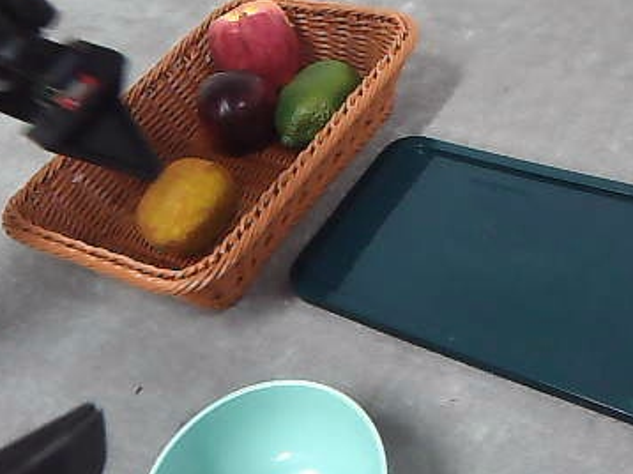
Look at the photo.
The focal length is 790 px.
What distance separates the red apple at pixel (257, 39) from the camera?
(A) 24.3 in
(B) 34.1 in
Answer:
(A) 24.3 in
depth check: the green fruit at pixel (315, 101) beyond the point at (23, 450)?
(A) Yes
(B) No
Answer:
(A) Yes
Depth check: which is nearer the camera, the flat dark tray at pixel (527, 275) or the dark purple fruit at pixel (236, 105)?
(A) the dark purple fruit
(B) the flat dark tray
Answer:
(B) the flat dark tray
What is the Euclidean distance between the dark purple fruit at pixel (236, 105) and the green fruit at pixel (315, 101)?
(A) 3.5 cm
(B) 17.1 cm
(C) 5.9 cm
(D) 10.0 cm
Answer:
(C) 5.9 cm
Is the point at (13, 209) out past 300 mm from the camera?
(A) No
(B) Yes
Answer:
(B) Yes
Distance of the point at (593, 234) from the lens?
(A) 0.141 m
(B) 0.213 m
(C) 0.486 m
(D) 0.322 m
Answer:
(C) 0.486 m
